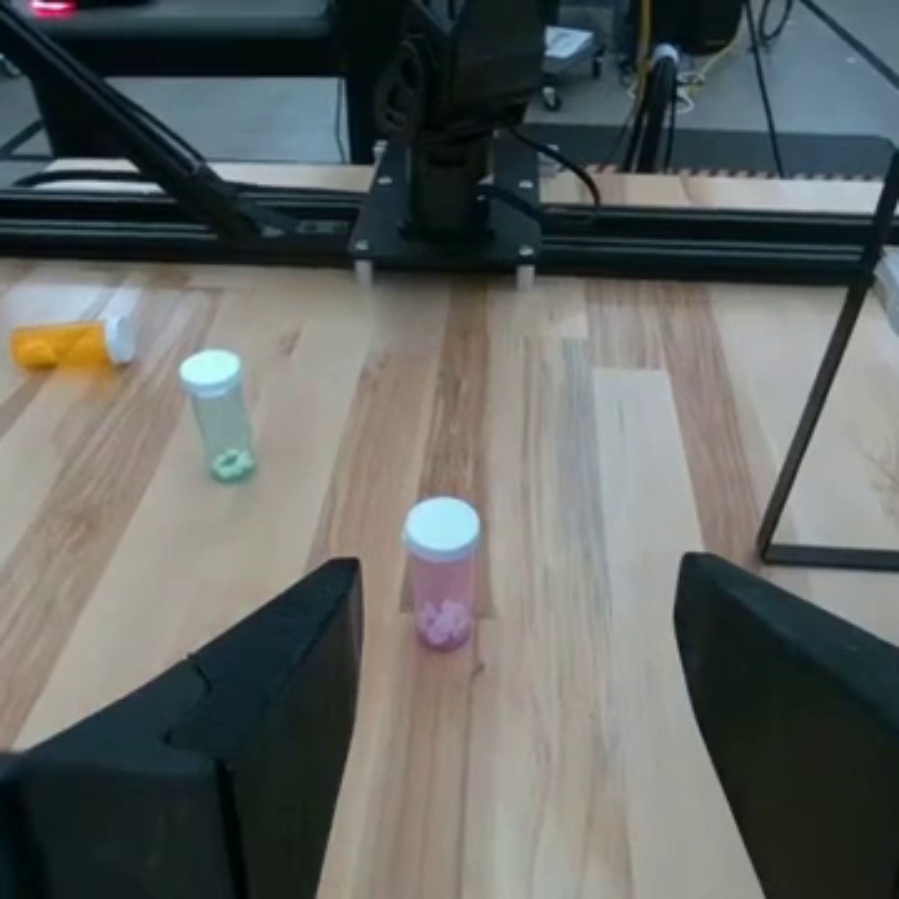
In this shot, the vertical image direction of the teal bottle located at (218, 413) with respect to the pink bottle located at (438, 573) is up.
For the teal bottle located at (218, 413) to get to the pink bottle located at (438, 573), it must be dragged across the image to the right.
